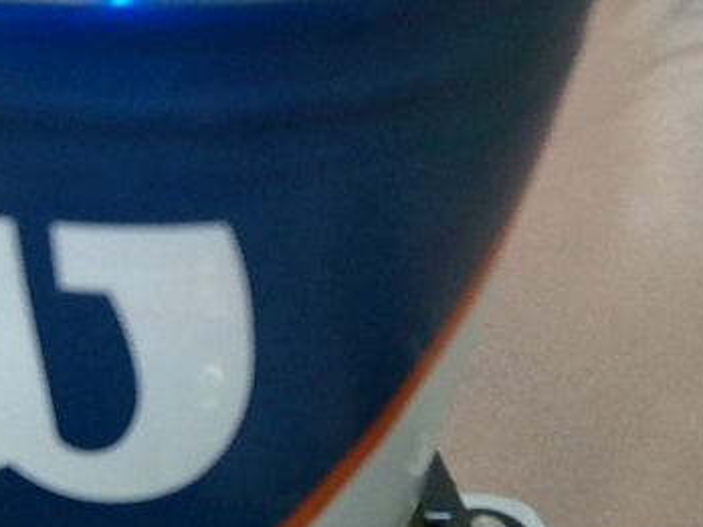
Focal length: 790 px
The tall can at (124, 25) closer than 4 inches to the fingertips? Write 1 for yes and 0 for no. 0
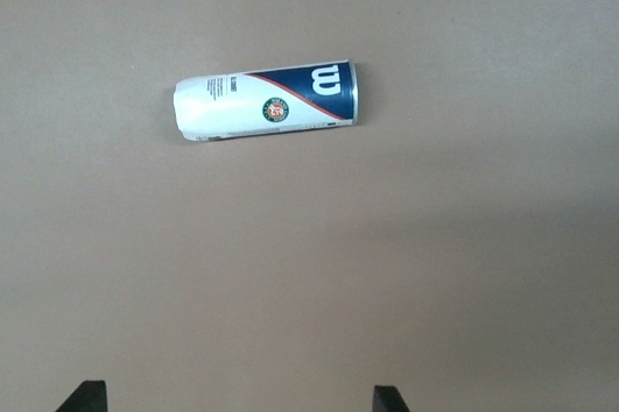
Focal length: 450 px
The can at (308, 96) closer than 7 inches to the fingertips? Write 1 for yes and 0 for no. 0
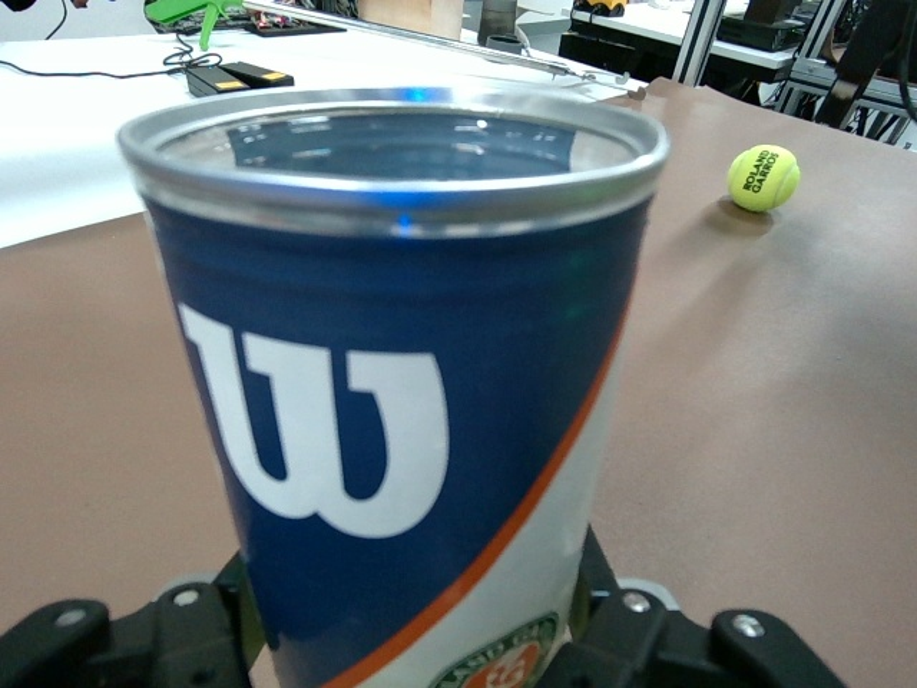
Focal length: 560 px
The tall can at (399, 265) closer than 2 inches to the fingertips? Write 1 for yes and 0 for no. 0
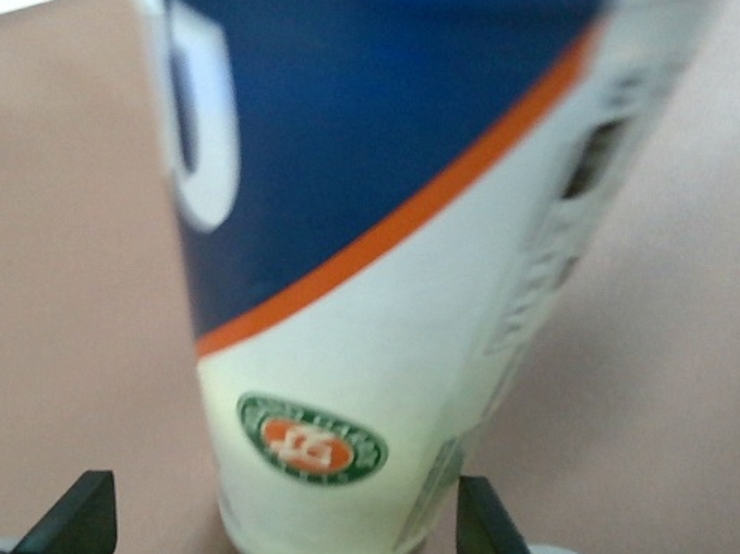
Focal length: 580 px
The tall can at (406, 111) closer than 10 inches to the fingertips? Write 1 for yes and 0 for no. 1
